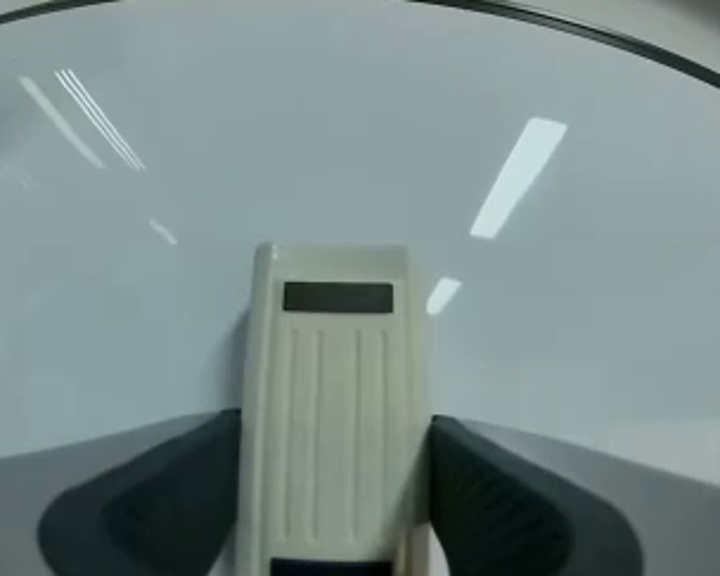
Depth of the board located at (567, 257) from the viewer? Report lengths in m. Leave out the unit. 0.150
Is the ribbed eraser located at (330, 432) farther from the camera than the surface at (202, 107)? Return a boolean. False
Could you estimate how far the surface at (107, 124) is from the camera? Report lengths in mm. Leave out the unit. 175
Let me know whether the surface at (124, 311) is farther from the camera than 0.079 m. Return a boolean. True
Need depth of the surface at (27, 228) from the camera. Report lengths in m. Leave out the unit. 0.151
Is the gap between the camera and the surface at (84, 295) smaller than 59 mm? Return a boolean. False
